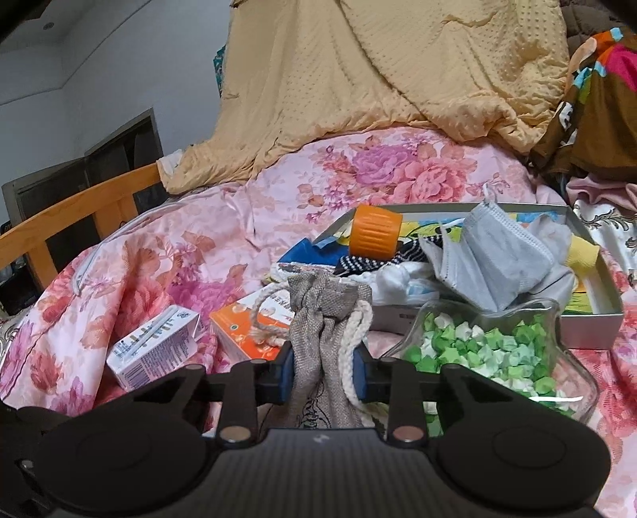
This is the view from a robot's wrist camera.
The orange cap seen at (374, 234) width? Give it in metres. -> The span of the orange cap seen at (374, 234) from edge to edge is 0.040m.
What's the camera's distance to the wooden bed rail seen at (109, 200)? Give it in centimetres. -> From the lens, the wooden bed rail seen at (109, 200) is about 52.8cm away.
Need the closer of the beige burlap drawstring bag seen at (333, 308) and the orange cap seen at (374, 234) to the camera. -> Of the orange cap seen at (374, 234) and the beige burlap drawstring bag seen at (333, 308), the one nearer the lens is the beige burlap drawstring bag.
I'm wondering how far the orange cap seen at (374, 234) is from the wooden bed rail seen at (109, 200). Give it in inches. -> The distance of the wooden bed rail seen at (109, 200) from the orange cap seen at (374, 234) is about 24.3in.
